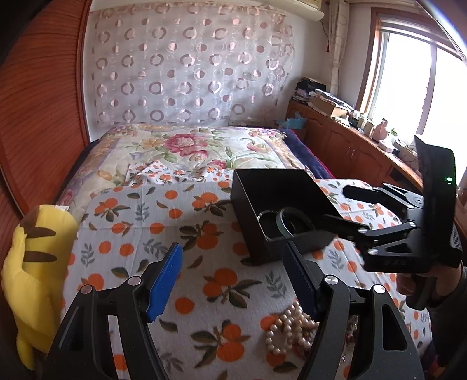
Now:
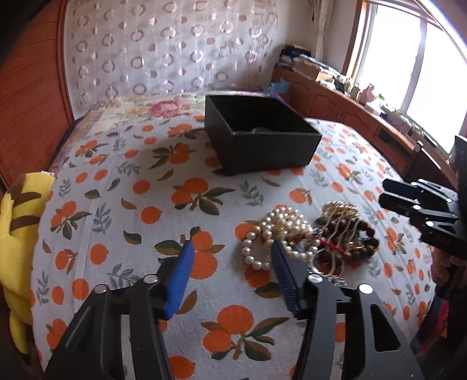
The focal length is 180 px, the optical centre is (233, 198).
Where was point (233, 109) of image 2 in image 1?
[260, 184]
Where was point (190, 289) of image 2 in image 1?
[221, 369]
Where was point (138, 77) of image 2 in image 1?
[156, 103]
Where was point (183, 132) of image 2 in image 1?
[209, 206]
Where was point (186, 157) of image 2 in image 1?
[215, 241]
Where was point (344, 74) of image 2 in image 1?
[358, 108]
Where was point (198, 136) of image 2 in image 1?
[225, 212]
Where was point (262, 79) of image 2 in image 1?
[278, 113]
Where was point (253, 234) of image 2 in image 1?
[275, 327]
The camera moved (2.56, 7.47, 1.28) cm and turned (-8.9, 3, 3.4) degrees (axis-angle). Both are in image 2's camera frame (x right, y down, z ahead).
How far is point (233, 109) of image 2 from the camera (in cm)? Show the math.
Match in image 1: (260, 184)
Lens distortion: too large to triangulate
Depth ≈ 26.4 cm
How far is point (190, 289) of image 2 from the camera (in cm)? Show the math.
Match in image 1: (221, 369)
Lens distortion: too large to triangulate
Depth ≈ 12.5 cm
